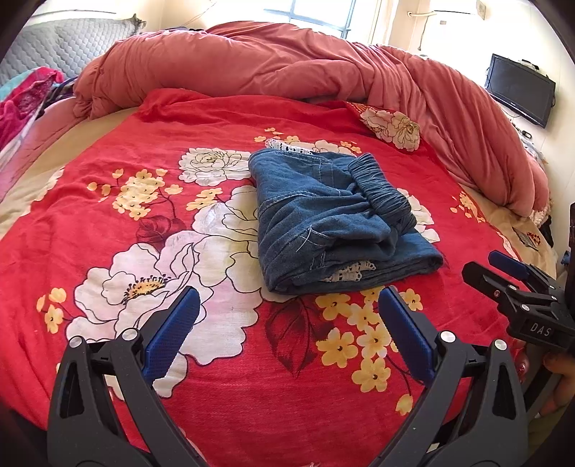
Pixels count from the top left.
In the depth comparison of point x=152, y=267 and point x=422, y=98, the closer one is point x=152, y=267.
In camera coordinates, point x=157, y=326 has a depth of 74 millimetres.
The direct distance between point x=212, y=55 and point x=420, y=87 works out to 593 millimetres.
